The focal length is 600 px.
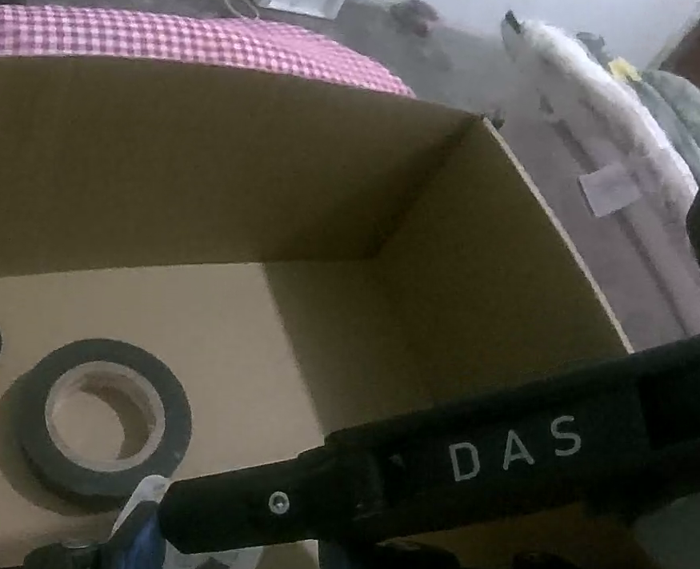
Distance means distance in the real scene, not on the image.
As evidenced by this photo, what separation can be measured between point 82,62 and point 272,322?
146 mm

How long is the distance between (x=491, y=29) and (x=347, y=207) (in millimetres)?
2081

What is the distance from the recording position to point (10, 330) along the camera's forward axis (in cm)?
20.8

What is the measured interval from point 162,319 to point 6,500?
10.2 centimetres

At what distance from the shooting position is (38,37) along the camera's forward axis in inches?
11.76

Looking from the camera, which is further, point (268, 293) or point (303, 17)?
point (303, 17)

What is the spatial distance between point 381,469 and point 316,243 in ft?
0.693

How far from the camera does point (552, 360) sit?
0.233m

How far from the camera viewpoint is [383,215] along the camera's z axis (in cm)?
29.8

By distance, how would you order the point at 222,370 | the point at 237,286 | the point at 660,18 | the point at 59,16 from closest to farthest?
the point at 222,370
the point at 237,286
the point at 59,16
the point at 660,18

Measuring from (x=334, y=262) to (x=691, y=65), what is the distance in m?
2.862

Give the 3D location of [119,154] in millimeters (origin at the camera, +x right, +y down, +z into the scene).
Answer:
(-80, -49, 201)

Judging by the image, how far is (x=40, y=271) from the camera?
227 millimetres

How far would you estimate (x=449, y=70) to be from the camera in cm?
176.4

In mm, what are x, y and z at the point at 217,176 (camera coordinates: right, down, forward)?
(-51, -44, 232)

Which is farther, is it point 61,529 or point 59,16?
point 59,16

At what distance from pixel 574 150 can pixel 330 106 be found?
0.493 m

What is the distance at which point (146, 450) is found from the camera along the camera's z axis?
0.195 m

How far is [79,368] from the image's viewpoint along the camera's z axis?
7.87 inches

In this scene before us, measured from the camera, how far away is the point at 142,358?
0.213m

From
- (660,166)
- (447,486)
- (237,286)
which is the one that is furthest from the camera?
(660,166)

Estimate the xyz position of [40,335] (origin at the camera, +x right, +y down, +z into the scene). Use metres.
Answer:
(-0.121, 0.018, 0.213)

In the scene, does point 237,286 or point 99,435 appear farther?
point 237,286
